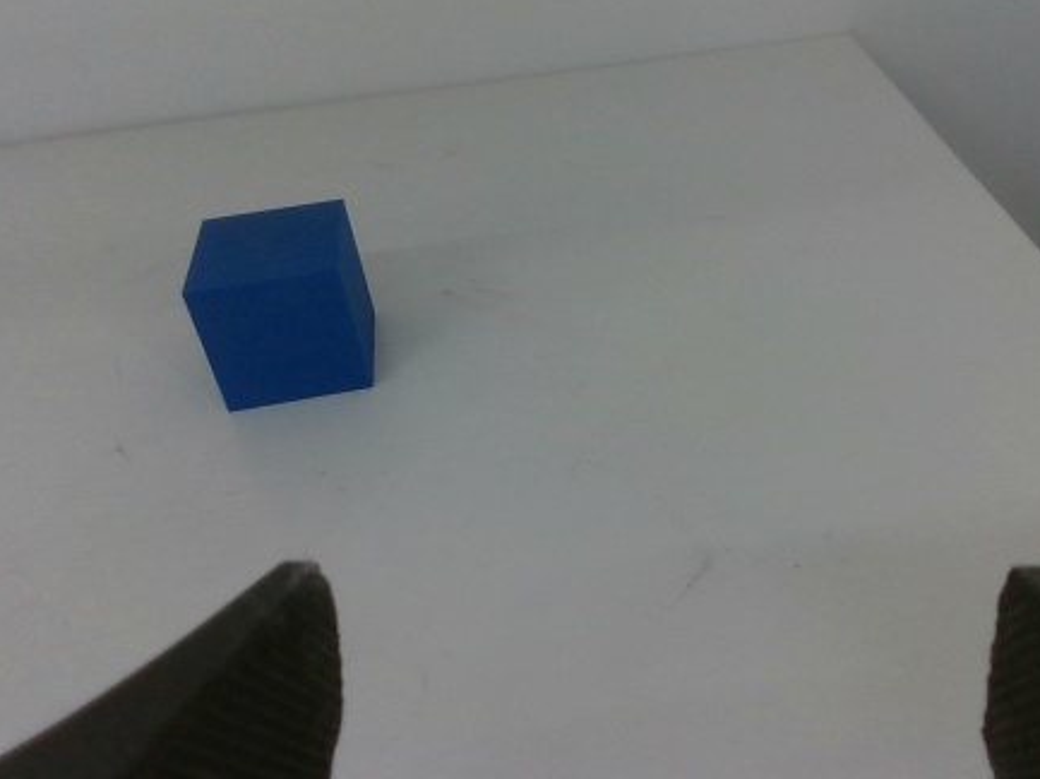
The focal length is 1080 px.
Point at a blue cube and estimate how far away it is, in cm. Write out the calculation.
Position in the image: (284, 306)
Edge pixels: (263, 213), (294, 400)
Size in the image = sqrt((294 - 263)^2 + (400 - 213)^2) = 190 px
True size: about 6.8 cm
Depth = focal length * true size / size in the image = 1080 * 6.8 / 190 = 38.7 cm
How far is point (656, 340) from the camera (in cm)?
39.9
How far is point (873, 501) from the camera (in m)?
0.321
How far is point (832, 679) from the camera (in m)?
0.272
